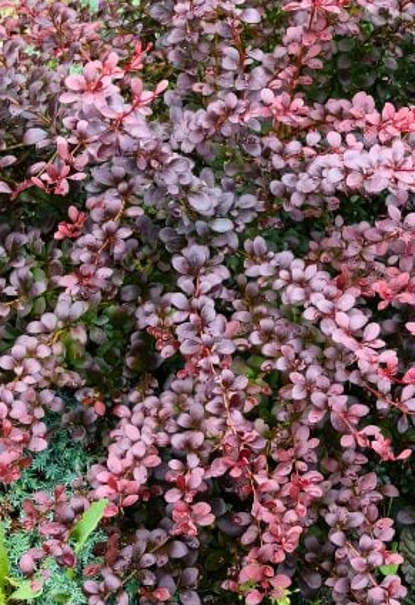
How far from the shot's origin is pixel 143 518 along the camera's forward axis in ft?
7.51

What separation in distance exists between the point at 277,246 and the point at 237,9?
542 mm

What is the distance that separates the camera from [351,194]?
234cm

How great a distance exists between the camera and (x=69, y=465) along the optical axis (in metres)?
2.46

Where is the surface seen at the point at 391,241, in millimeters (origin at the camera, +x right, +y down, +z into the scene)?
(348, -115, 2099)

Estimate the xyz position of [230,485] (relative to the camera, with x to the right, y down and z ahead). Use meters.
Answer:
(0.05, 0.37, 2.30)

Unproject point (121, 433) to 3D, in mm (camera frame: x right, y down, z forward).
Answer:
(-157, 238, 2072)

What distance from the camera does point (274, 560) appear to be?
199cm

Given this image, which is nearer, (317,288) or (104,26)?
(317,288)

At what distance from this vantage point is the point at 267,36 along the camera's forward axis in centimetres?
236

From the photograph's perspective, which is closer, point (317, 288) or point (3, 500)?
point (317, 288)

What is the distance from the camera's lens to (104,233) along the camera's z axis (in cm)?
207

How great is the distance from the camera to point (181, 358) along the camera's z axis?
2395 mm

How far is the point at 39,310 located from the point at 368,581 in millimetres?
818

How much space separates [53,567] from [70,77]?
984 millimetres

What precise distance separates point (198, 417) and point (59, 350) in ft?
0.95

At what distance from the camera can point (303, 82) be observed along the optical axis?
2.15 meters

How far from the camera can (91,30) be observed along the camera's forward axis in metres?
2.28

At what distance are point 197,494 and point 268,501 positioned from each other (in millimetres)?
263

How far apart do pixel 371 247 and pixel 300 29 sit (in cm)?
44
